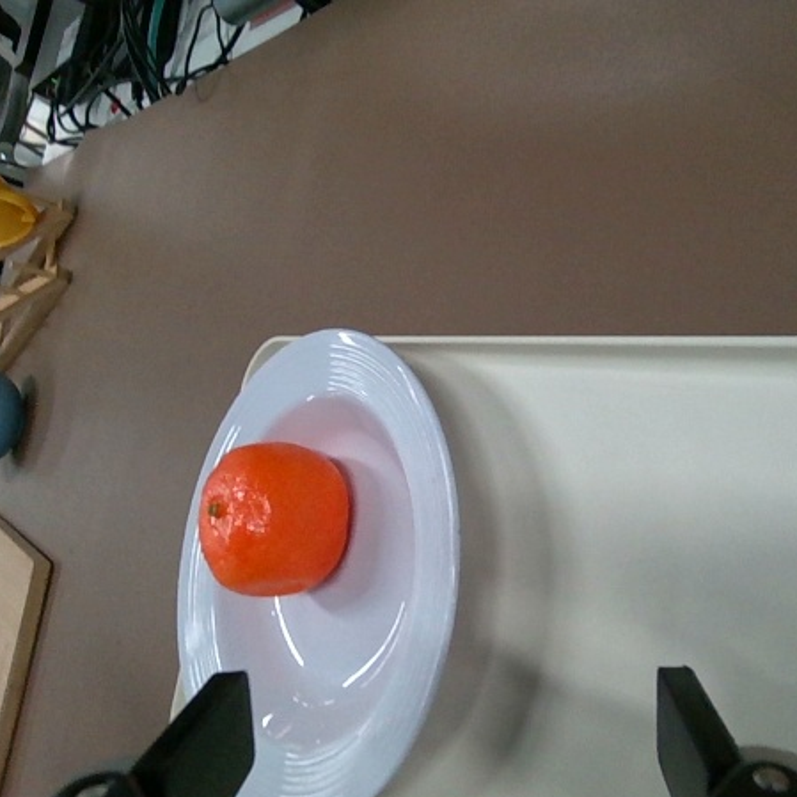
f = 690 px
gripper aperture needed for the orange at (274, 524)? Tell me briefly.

It measures about 2.6 inches.

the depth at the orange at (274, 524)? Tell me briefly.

11.9 inches or so.

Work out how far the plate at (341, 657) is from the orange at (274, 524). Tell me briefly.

I'd say 3.1 inches.

